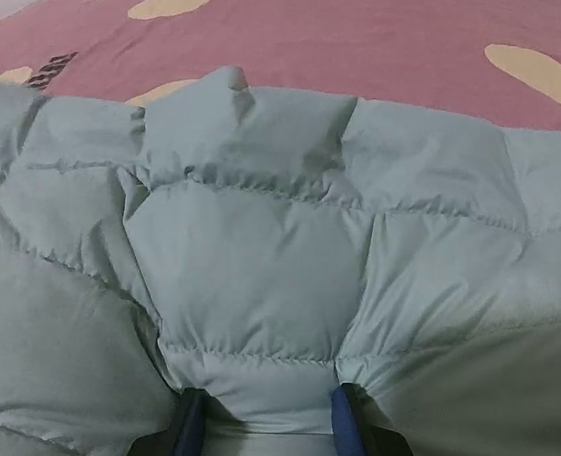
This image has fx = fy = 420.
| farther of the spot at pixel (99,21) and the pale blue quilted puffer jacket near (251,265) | spot at pixel (99,21) |
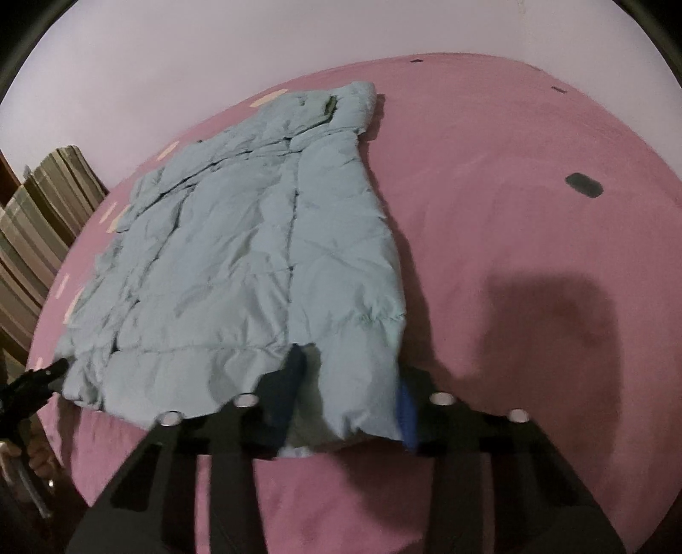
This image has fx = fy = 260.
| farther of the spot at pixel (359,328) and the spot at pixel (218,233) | spot at pixel (218,233) |
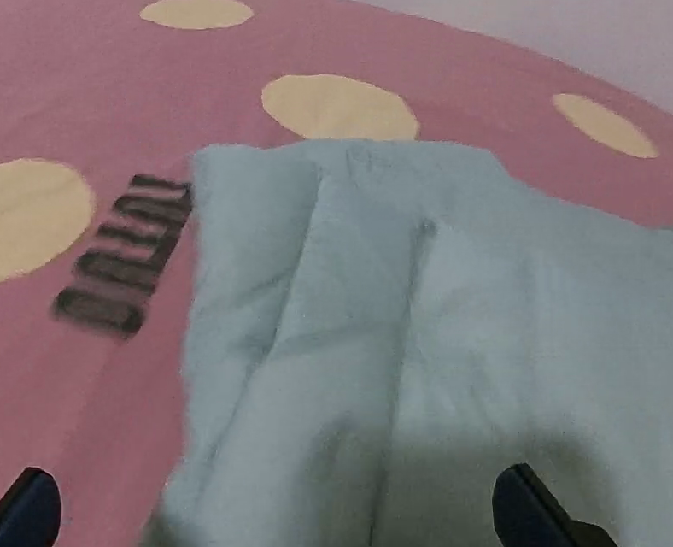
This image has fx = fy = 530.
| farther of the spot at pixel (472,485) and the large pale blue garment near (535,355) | large pale blue garment near (535,355) |
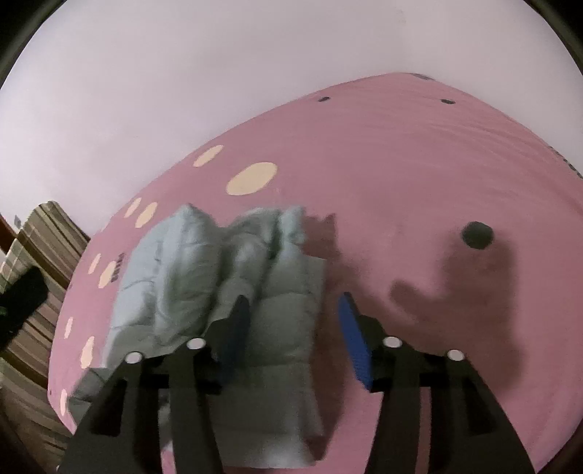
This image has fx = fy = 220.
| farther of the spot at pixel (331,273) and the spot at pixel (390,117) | spot at pixel (390,117) |
